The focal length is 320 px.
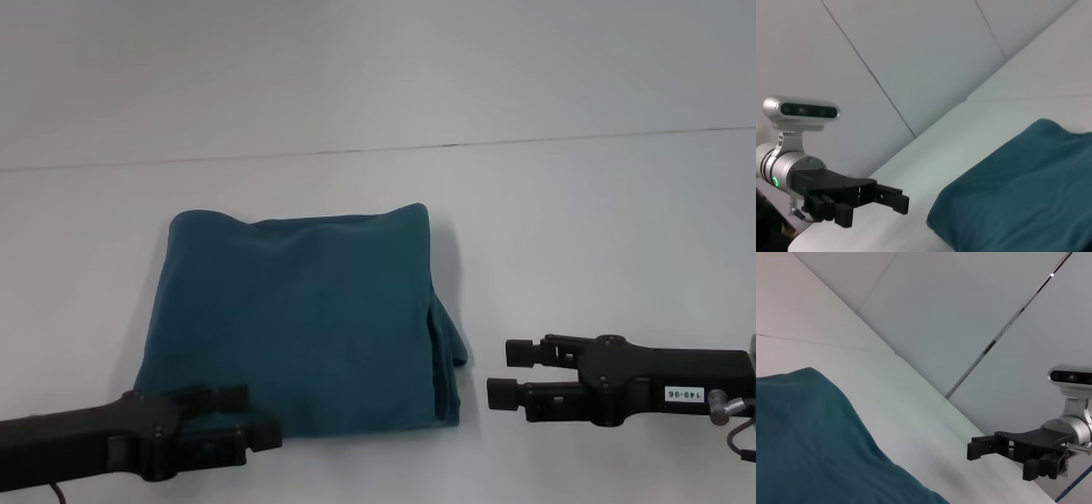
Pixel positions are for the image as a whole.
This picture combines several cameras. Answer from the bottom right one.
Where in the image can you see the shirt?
[819,445]

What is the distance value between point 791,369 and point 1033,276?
1.981ft

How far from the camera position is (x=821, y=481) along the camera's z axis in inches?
12.27

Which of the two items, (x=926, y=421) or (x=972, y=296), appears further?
(x=972, y=296)

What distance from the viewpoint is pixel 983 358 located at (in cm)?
83.8

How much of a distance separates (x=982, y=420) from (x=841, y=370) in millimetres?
432

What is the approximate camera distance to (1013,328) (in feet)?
2.65

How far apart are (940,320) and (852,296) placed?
290 millimetres

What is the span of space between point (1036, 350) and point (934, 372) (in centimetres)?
27.0

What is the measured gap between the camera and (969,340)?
849 mm

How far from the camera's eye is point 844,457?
0.36 m

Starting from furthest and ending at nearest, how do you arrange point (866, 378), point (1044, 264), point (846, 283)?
point (846, 283) → point (1044, 264) → point (866, 378)

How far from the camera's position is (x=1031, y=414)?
2.634 ft

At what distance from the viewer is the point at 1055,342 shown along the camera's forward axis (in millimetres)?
774

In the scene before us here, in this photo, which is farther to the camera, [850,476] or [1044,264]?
[1044,264]

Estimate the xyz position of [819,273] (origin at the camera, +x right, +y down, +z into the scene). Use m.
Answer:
(-0.311, -0.331, 0.997)

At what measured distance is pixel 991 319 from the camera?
0.82m

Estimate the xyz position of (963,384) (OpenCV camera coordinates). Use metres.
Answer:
(0.117, 0.012, 0.863)
